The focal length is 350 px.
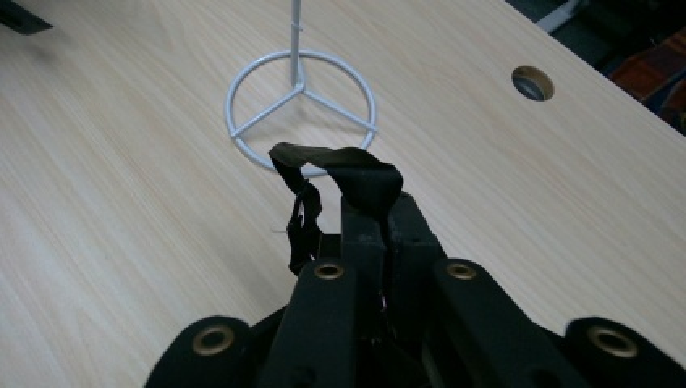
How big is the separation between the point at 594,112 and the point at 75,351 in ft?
1.647

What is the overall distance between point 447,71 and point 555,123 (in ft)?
0.404

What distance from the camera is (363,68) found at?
351 millimetres

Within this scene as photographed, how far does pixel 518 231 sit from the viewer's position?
304mm

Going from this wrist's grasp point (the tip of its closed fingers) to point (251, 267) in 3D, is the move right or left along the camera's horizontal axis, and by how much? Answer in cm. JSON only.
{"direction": "left", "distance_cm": 7.6}

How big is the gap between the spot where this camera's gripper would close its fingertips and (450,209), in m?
0.209

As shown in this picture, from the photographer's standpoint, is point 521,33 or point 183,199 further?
point 521,33

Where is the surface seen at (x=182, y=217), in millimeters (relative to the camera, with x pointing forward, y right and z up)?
(267, -122, -18)

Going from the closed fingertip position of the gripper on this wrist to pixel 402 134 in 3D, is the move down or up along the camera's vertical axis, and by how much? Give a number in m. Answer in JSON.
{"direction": "up", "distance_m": 0.061}

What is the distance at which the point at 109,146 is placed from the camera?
281 millimetres

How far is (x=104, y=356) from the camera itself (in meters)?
0.224

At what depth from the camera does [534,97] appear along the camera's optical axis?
0.375 metres

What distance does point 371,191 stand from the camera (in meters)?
0.093

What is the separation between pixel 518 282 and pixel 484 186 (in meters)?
0.086

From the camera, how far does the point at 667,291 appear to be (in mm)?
301

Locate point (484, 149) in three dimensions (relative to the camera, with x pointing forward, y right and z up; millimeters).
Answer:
(333, 135, 42)

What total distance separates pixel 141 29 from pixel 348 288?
37.2 cm

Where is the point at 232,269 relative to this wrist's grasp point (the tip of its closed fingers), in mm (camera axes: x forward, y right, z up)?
(145, -90, -49)

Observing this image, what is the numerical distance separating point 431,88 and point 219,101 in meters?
0.205

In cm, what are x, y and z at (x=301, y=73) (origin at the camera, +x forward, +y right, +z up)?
(31.3, -3.6, 10.7)

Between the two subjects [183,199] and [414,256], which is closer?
[414,256]

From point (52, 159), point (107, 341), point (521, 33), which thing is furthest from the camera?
point (521, 33)

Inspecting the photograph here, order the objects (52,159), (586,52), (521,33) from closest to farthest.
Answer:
(52,159) → (521,33) → (586,52)

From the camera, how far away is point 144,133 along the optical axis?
290 mm

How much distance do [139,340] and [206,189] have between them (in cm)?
11.4

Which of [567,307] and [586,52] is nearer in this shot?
[567,307]

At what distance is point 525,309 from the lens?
0.278 metres
